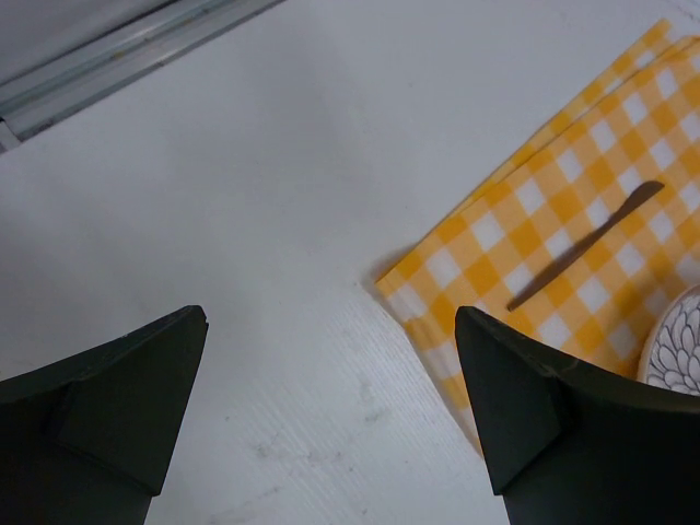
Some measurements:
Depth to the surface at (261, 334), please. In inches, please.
11.2
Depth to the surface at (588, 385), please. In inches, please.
3.1
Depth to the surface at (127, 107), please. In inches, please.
10.8
